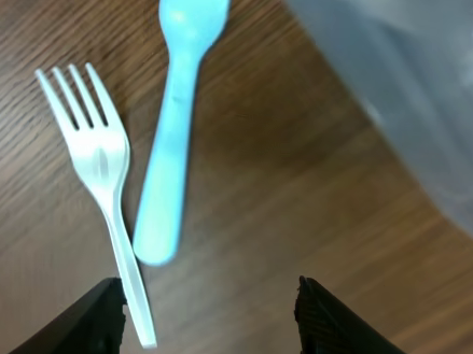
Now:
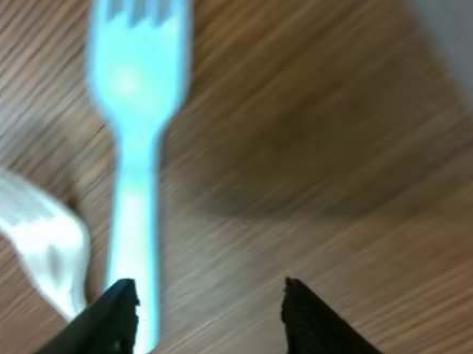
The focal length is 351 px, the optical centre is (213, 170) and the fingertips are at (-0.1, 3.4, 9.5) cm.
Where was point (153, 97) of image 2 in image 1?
[201, 28]
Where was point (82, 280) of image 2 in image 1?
[122, 186]
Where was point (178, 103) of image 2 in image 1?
[217, 37]
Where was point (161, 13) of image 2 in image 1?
out of view
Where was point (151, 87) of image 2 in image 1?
[201, 20]
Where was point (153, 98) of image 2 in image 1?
[201, 29]
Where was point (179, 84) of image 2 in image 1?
[221, 20]
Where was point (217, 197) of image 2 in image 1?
[230, 121]
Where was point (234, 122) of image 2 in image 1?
[249, 59]
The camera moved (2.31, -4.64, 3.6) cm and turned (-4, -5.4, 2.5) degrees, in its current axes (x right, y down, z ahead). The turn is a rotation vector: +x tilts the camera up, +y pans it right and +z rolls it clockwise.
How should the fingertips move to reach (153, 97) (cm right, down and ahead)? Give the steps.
Same point in image 1: (201, 28)
Lens distortion: small
With the camera's turn undone = (201, 28) rotated by (4, 5.4, -2.5) degrees = (227, -2)
Shift in y = -2 − 97 = -99 px
Pixels from centre = -2 − 170 = -172 px
Depth = (focal length × move down − pixels from centre × move ahead) ÷ shift = (351 × (-4.64) − (-172) × 3.6) ÷ (-99) = (-1628.64 − (-619.2)) ÷ (-99) = -1009.44 ÷ (-99) = 10.2 cm
Right of the camera = (x − centre x) × depth ÷ focal length = (153 − 213) × 10.2 ÷ 351 = -1.7 cm
Down from the camera = (y − centre y) × depth ÷ focal length = (97 − 170) × 10.2 ÷ 351 = -2.1 cm
From the fingertips = (right, down, depth) − fingertips = (-1.7, -2.1, 10.2) − (-0.1, 3.4, 9.5) = (-1.6, -5.5, 0.7) cm
Would closing now pinch that exact spot? no
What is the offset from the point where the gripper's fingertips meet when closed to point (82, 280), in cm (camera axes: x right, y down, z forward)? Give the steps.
Same point in image 1: (122, 186)
Lens distortion: small
With the camera's turn undone = (122, 186) rotated by (4, 5.4, -2.5) degrees = (157, 165)
Shift in y = 165 − 280 = -115 px
Pixels from centre = 165 − 170 = -5 px
Depth = (focal length × move down − pixels from centre × move ahead) ÷ shift = (351 × (-4.64) − (-5) × 3.6) ÷ (-115) = (-1628.64 − (-18)) ÷ (-115) = -1610.64 ÷ (-115) = 14.0 cm
Right of the camera = (x − centre x) × depth ÷ focal length = (82 − 213) × 14.0 ÷ 351 = -5.2 cm
Down from the camera = (y − centre y) × depth ÷ focal length = (280 − 170) × 14.0 ÷ 351 = 4.4 cm
From the fingertips = (right, down, depth) − fingertips = (-5.2, 4.4, 14.0) − (-0.1, 3.4, 9.5) = (-5.1, 1.0, 4.5) cm
Would closing now pinch that exact spot? no
